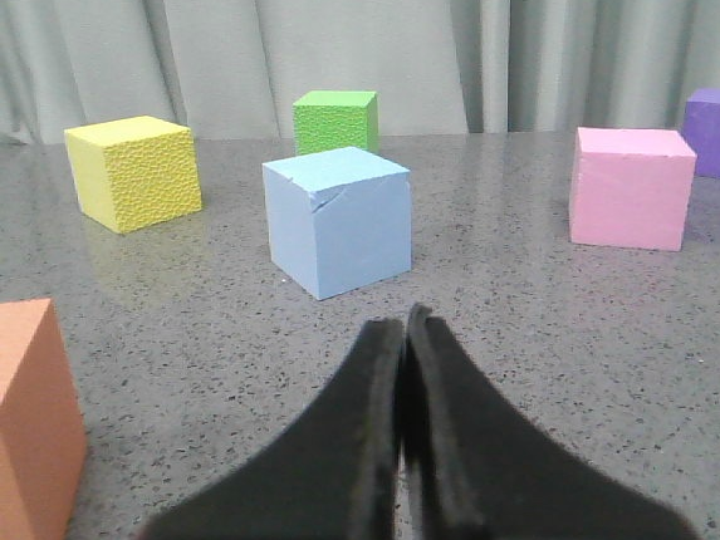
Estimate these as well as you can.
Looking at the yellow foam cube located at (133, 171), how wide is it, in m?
about 0.085m

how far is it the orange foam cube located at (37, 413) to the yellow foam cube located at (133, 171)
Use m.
about 0.249m

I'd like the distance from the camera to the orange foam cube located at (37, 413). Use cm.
about 17.7cm

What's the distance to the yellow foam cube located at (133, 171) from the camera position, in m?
about 0.400m

